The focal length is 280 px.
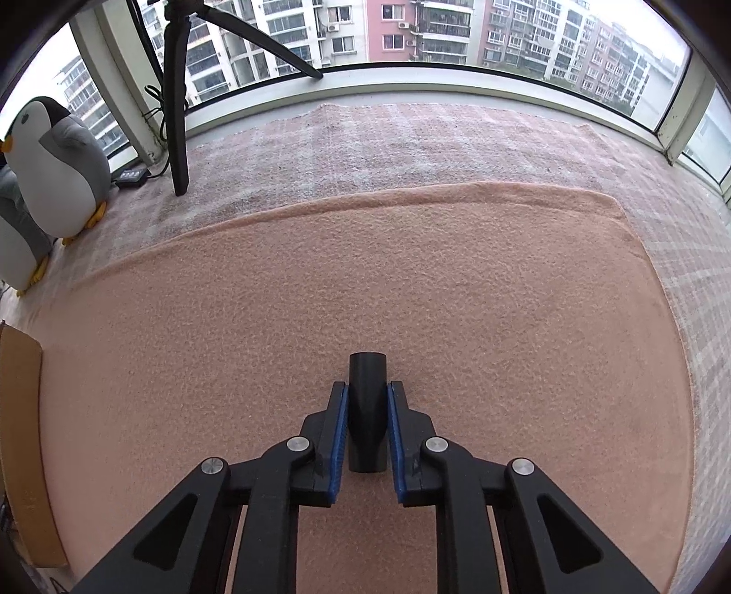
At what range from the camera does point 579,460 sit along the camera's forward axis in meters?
0.11

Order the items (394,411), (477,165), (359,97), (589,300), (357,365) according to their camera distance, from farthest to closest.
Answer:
1. (359,97)
2. (477,165)
3. (589,300)
4. (357,365)
5. (394,411)

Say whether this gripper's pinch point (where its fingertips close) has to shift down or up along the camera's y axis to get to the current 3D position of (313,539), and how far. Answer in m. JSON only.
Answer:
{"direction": "down", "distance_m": 0.070}

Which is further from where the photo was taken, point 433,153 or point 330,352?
point 433,153

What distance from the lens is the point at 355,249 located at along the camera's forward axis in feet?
0.52

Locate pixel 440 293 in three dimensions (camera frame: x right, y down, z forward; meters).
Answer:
(0.039, -0.012, 0.146)

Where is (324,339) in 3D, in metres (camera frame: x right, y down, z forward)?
(-0.021, 0.011, 0.139)

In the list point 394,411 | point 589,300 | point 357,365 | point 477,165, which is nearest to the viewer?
point 394,411

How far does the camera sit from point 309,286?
0.495 feet

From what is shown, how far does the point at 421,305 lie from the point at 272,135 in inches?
8.57

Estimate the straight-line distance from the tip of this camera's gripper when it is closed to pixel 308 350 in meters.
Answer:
0.04

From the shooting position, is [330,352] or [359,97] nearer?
[330,352]

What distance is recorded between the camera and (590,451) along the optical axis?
0.351 feet

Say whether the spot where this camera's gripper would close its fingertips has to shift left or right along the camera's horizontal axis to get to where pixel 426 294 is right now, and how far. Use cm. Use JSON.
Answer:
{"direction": "right", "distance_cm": 3.0}

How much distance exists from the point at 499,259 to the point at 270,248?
5.42 inches

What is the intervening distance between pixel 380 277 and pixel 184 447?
0.15 metres

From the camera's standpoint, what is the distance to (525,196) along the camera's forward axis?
0.554 feet

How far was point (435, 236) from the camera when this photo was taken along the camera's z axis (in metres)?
0.16

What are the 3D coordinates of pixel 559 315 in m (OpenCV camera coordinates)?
(0.112, -0.001, 0.137)

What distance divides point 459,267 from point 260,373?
12.1 centimetres

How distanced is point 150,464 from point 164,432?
1.07 inches

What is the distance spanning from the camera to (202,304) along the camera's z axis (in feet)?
0.49

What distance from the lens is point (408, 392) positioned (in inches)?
5.03

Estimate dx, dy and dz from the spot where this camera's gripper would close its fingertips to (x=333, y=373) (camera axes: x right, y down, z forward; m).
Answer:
(-0.017, -0.010, 0.004)

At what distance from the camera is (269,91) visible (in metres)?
0.23

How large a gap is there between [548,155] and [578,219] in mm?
89
